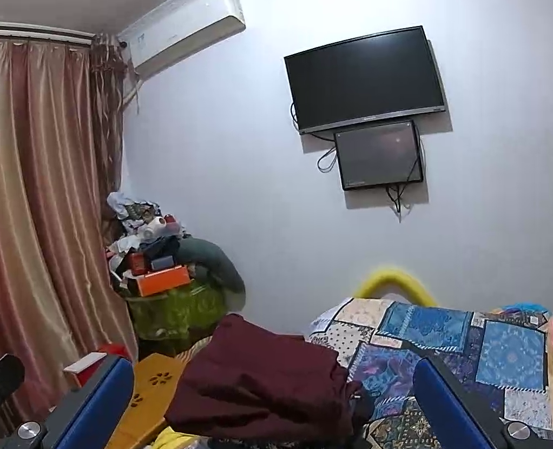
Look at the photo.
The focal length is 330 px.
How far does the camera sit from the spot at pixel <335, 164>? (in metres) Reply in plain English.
It's about 1.66 m away.

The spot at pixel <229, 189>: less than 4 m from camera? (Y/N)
Y

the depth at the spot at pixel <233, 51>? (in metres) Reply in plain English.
I'd estimate 1.79 m.

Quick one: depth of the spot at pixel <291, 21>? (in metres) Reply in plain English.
1.62 m, roughly.

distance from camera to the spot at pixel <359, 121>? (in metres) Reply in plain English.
The spot at pixel <359, 121> sits about 1.51 m away.

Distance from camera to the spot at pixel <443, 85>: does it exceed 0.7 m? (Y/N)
Y

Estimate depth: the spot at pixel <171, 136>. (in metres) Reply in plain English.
Maybe 2.08 m.

